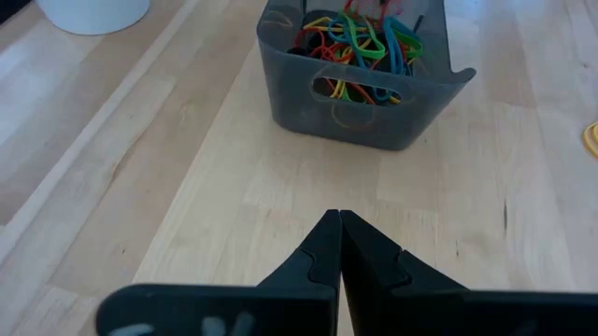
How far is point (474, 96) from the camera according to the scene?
287mm

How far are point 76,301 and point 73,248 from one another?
0.111ft

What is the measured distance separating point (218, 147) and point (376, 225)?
0.436 feet

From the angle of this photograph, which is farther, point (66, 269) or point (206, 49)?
point (206, 49)

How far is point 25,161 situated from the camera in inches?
8.59

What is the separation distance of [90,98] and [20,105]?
0.052 meters

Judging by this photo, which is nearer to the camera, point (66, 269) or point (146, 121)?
point (66, 269)

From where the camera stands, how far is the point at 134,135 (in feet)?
0.777

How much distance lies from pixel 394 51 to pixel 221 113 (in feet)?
0.508

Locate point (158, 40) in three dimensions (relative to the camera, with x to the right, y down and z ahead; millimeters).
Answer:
(-141, -129, 296)

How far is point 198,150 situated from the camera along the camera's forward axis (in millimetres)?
234

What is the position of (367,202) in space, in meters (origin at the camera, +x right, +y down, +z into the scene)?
(0.048, 0.022, 0.221)

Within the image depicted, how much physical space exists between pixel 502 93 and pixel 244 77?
0.249 metres

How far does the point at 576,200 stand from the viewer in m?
0.235

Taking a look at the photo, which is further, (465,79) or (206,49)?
(206,49)

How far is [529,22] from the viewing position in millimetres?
359

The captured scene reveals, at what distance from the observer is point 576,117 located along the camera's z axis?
28.3cm

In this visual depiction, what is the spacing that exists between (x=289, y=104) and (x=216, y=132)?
0.068 m

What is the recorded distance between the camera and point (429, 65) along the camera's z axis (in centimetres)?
27.4

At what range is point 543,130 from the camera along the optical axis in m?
0.271

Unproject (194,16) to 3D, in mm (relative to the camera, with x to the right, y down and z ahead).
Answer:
(-114, -166, 320)

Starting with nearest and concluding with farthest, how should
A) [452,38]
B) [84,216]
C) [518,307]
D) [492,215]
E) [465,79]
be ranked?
1. [518,307]
2. [465,79]
3. [84,216]
4. [492,215]
5. [452,38]

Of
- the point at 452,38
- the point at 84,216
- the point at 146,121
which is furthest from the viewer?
the point at 452,38
